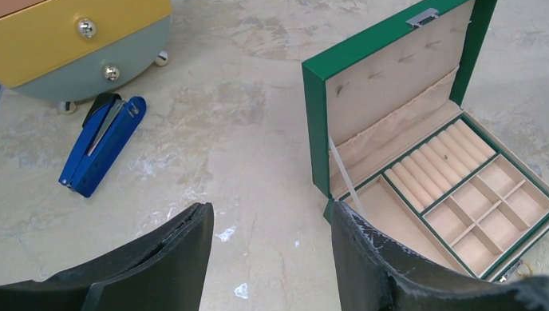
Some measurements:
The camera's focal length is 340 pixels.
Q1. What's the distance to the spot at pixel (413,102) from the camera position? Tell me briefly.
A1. Maybe 39.2 centimeters.

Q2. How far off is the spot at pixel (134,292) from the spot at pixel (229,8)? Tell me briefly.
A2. About 62.5 centimeters apart.

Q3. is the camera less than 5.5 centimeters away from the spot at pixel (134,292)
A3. No.

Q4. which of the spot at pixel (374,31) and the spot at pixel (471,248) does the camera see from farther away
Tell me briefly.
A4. The spot at pixel (471,248), it's more distant.

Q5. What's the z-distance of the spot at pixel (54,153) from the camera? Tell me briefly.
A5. The camera is 48.4 centimeters from the spot at pixel (54,153).

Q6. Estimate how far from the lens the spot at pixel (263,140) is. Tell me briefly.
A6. Looks like 49.2 centimeters.

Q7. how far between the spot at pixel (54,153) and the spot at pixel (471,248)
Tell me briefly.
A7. Best guess: 54.8 centimeters.

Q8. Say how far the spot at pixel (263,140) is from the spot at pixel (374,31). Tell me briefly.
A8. They're about 24.1 centimeters apart.

